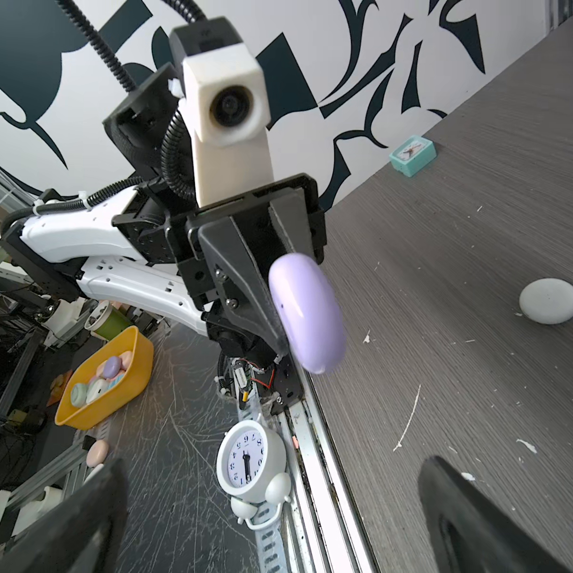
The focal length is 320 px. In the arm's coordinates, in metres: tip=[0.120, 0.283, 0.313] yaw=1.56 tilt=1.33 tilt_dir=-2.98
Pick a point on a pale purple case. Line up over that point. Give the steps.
Pale purple case: pixel (308, 309)
Going straight down, the gripper lands: below the picture
Gap right in the picture ≈ 0.016 m
Gap up in the picture ≈ 0.053 m
Picture right, in the arm's axes = (cos(yaw), sin(yaw)) = (cos(1.56), sin(1.56)) = (0.011, 1.000)
Picture up, in the arm's axes = (-sin(yaw), cos(yaw)) = (-1.000, 0.011)
Move = gap right × picture right + gap up × picture up = 0.016 × (0.011, 1.000) + 0.053 × (-1.000, 0.011) = (-0.053, 0.017) m
New position = tip + move = (0.120, 0.283) + (-0.053, 0.017) = (0.067, 0.300) m
Distance to move = √((-0.053)² + 0.017²) = 0.056 m
Lined up before the move (within 0.02 m)? 0.056 ≥ 0.02, so no
